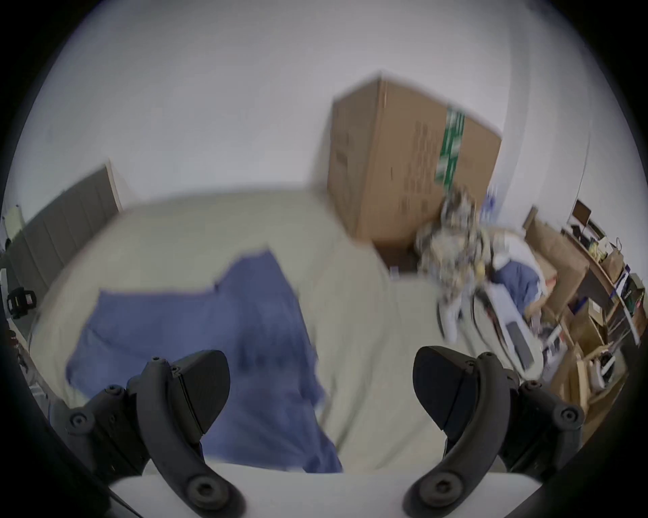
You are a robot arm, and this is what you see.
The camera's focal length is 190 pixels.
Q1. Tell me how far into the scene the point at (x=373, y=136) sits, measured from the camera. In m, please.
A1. 0.43

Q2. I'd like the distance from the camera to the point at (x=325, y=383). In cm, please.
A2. 29

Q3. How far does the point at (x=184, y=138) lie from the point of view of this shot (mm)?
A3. 741

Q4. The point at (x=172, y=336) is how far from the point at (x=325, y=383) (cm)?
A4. 31

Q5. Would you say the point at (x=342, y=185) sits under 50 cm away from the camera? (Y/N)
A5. N

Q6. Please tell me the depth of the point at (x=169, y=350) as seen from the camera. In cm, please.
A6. 26

